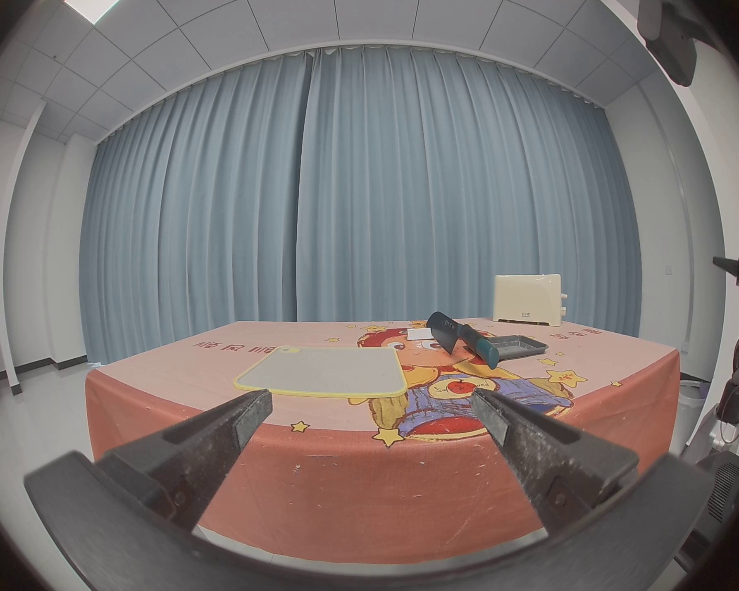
Input: please estimate depth for the surface at x=494, y=230
Give it in centimetres.
Output: 119.1
Input: please estimate depth for the surface at x=347, y=152
Give it in centimetres.
Output: 116.8
Input: please estimate depth for the surface at x=342, y=249
Give it in centimetres.
Output: 119.6
Input: please estimate depth for the surface at x=334, y=208
Give it in centimetres.
Output: 116.6
Input: please estimate depth for the surface at x=302, y=419
Give it in centimetres.
Output: 20.3
Input: please estimate depth for the surface at x=249, y=313
Give it in centimetres.
Output: 121.7
Input: Checking: how far is the surface at x=334, y=208 from the surface at x=494, y=230 (centimetres)?
Output: 97.5
Input: Taking 300cm as the threshold, is the surface at x=318, y=312 beyond it from the camera? Yes or no?
Output: No
